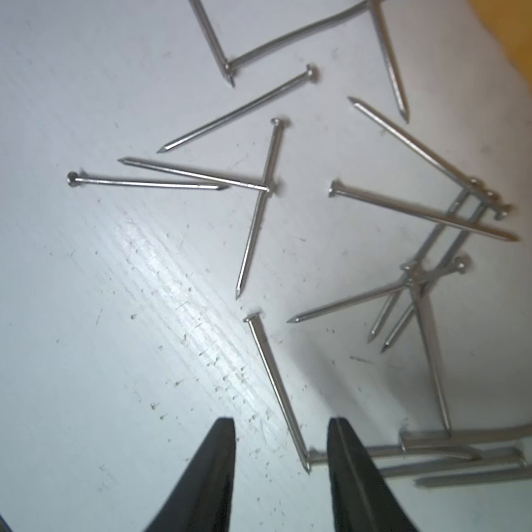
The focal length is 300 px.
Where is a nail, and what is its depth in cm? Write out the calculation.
Location: (309, 74)
Edge pixels: (178, 147), (315, 70)
Apparent span = √((315 - 178)² + (147 - 70)²) = 157 px
Actual span ≈ 6.6 cm
Depth = focal length × actual span / apparent span = 300 × 6.6 / 157 = 12.6 cm
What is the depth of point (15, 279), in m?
0.148
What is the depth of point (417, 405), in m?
0.129
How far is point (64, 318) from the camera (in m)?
0.146
